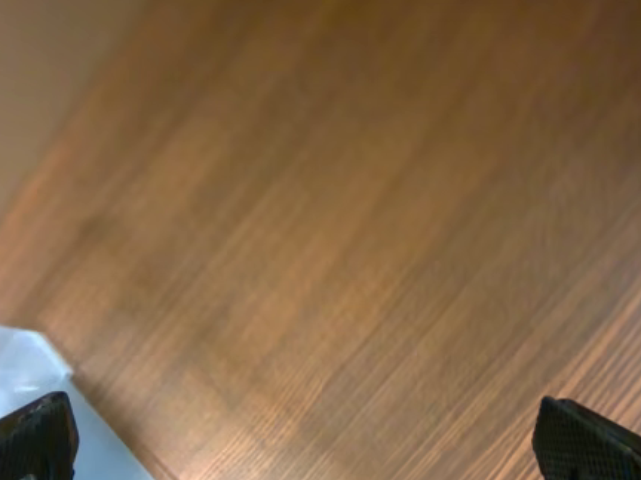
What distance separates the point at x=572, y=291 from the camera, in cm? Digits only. 30.5
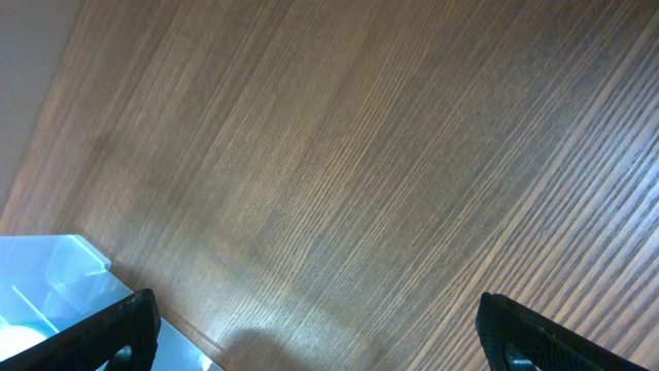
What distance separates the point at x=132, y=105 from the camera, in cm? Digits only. 36.0
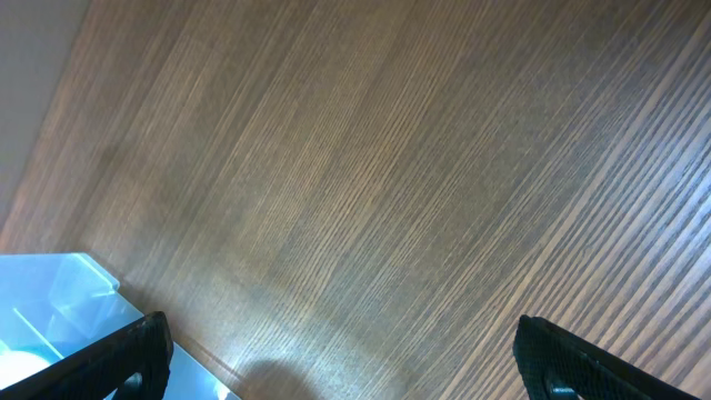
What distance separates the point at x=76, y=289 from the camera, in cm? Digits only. 35.2
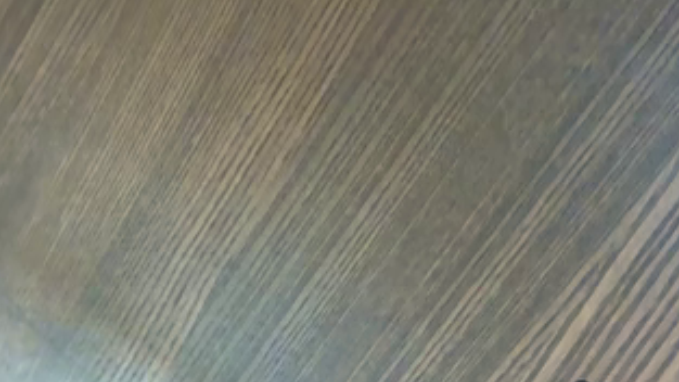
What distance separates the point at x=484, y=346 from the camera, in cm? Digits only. 27.3
